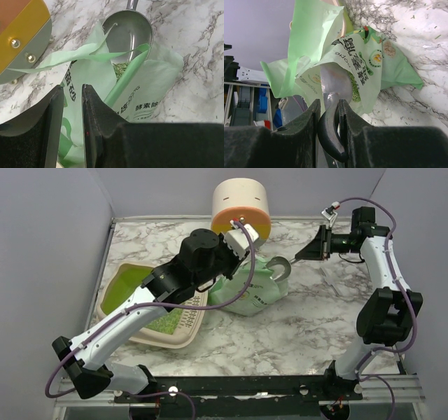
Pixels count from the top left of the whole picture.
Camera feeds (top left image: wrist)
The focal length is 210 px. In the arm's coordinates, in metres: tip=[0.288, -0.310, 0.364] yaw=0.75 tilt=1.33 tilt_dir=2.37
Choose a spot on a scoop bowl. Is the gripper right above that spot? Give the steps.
Scoop bowl: at (127, 34)
Where the gripper would land: (114, 137)
Gap right in the image ≈ 0.048 m
Gap up in the image ≈ 0.130 m
Image right, in the arm's axes = (cos(yaw), sin(yaw)) = (cos(0.75), sin(0.75)) = (0.732, 0.682)
Image up, in the arm's axes = (-sin(yaw), cos(yaw)) = (-0.682, 0.732)
Move = gap right × image right + gap up × image up = 0.048 × (0.732, 0.682) + 0.130 × (-0.682, 0.732) = (-0.054, 0.128) m
Target = tip + move = (0.288, -0.310) + (-0.054, 0.128) = (0.234, -0.182) m
Distance to move = √((-0.054)² + 0.128²) = 0.139 m
Lined up (within 0.02 m)? 0.139 ≥ 0.02, so no
